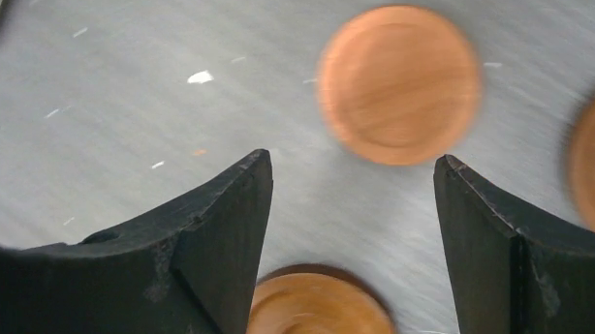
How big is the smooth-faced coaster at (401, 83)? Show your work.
Physical size ≈ 9.0 cm
Opposite edges: (317, 85), (481, 85)
Apparent size = 481 - 317 = 164 px
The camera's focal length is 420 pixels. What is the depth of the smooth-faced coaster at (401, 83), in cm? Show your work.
Depth = focal length × physical size / apparent size = 420 × 9.0 / 164 = 23.0 cm
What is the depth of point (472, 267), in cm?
10.0
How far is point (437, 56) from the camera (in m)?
0.228
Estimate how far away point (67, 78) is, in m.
0.264
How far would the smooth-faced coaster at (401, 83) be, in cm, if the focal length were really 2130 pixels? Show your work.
Depth = focal length × physical size / apparent size = 2130 × 9.0 / 164 = 116.9 cm
